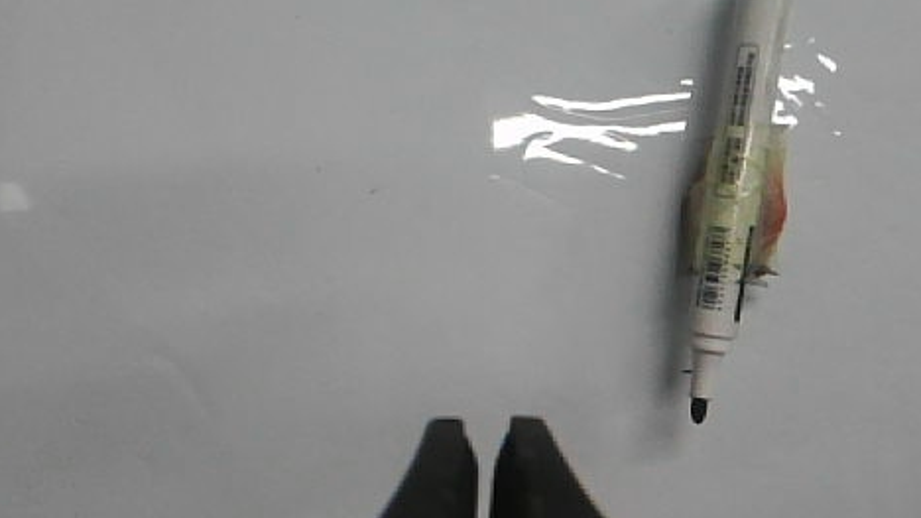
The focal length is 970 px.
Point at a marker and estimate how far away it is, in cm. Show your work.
Pixel: (731, 192)
Opposite edges: (701, 179), (761, 188)
Size in the image = √((761 - 701)² + (188 - 179)²) = 61 px
Real size ≈ 1.7 cm
Distance from the camera = focal length × real size / size in the image = 970 × 1.7 / 61 = 27.0 cm
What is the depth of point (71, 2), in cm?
28.6
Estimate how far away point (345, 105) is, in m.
0.293
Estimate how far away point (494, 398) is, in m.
0.301
